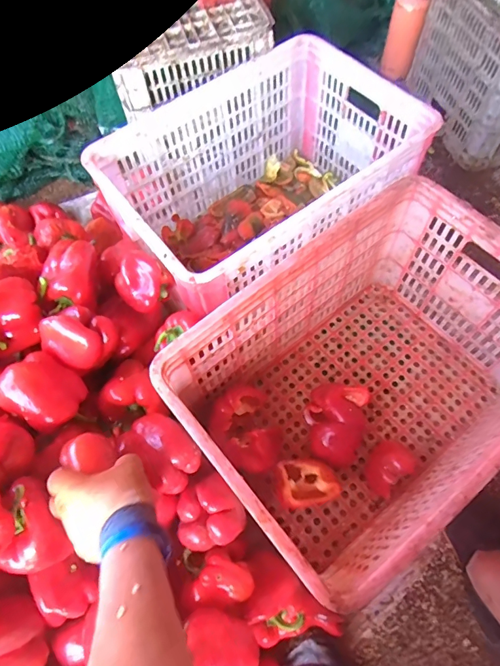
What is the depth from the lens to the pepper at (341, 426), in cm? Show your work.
Opposite edges: (335, 383), (336, 468)
Real span parallel to the image plane: about 14.7 cm
Span in the image = sqrt((336 - 335)^2 + (468 - 383)^2) = 85 px
Focal length: about 430 px
Distance = focal length * real span / span in the image = 430 * 14.7 / 85 = 74.4 cm
